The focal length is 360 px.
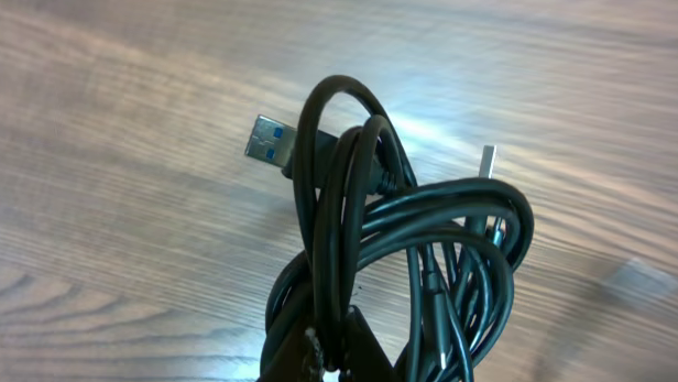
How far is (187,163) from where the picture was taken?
0.230 m

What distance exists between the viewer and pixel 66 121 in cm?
22.5

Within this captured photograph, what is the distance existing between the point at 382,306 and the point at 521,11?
0.705ft

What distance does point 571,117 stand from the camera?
0.784ft

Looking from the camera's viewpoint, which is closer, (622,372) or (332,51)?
(332,51)

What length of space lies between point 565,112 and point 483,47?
7.0 centimetres

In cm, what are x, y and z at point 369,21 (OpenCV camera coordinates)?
(1.9, -10.8, 22.9)

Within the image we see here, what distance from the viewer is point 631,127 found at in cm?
24.1

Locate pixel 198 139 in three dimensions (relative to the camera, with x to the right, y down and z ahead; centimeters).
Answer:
(-9.0, -3.3, 22.9)

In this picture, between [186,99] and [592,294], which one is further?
[592,294]

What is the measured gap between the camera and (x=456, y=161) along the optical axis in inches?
9.35

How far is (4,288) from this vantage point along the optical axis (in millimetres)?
230

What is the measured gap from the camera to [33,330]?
23.2cm

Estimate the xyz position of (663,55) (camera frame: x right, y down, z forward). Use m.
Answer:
(0.216, -0.090, 0.239)

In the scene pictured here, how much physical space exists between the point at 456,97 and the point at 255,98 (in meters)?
0.130

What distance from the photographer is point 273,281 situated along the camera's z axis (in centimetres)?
23.7

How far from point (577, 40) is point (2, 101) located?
1.220 ft

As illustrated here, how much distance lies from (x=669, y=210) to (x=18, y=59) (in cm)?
44.1

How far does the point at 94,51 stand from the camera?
223 millimetres

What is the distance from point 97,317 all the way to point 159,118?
0.138m
